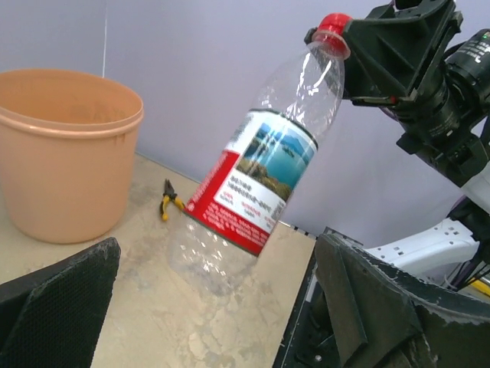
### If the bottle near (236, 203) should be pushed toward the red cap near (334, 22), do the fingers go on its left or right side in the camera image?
left

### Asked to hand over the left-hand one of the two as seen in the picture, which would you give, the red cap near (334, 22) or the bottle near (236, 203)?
the bottle

